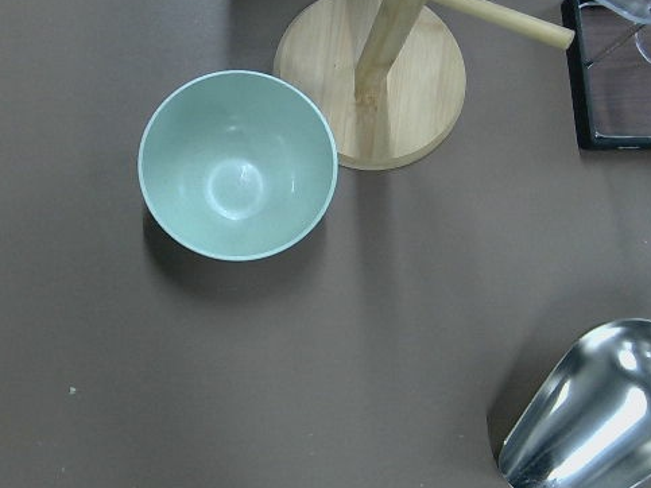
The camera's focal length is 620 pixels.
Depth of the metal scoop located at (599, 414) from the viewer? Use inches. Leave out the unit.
17
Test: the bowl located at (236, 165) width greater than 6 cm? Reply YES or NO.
YES
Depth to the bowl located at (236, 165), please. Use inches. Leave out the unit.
18
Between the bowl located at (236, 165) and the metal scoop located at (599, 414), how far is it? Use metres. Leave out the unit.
0.31
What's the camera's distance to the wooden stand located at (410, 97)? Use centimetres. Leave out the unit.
48
